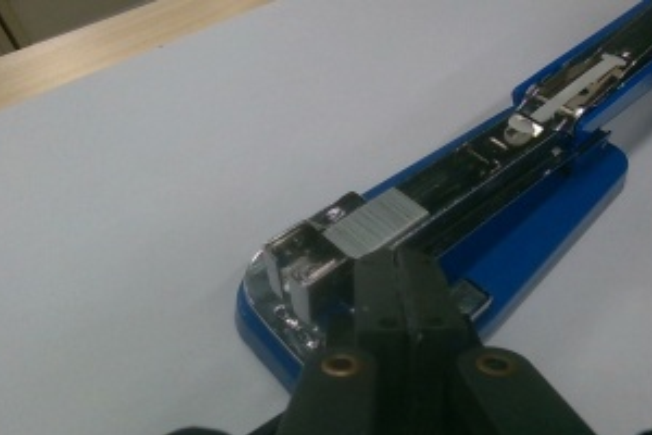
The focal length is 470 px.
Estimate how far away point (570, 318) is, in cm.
13.1
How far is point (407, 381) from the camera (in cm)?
7.5
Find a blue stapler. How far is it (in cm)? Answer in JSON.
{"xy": [494, 201], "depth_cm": 12.7}
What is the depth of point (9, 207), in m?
0.164
